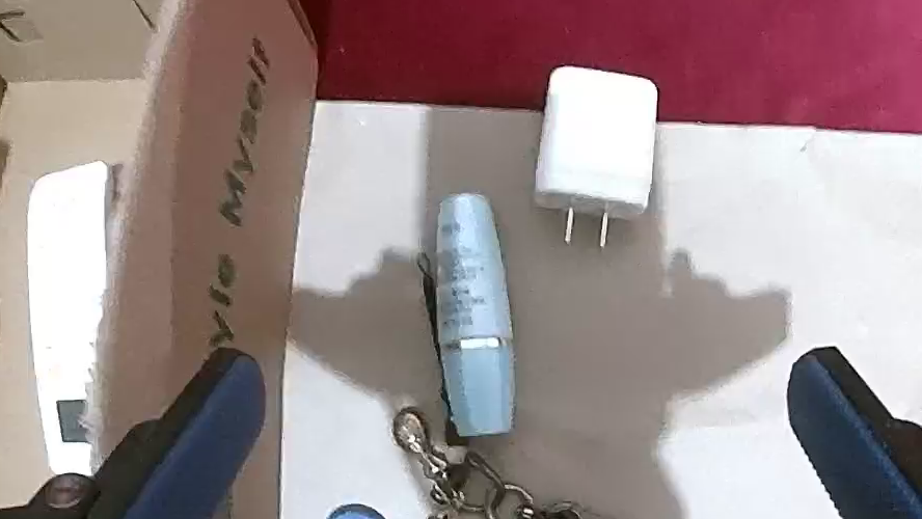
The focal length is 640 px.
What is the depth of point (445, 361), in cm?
21.5
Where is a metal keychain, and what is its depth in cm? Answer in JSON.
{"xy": [531, 507], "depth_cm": 21.0}
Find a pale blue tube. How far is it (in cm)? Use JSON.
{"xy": [476, 315], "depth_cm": 21.7}
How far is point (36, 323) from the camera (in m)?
0.212
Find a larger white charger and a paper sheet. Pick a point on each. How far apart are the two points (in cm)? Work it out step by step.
Larger white charger: at (596, 139), depth ≈ 23.6 cm
Paper sheet: at (803, 197), depth ≈ 24.7 cm
Offset in the image plane ≈ 9.1 cm
Depth offset = 24.7 - 23.6 = 1.1 cm
Total distance = √(offset in the image plane² + depth offset²) = √(9.1² + 1.1²) = 9.2 cm
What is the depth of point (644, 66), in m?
0.279
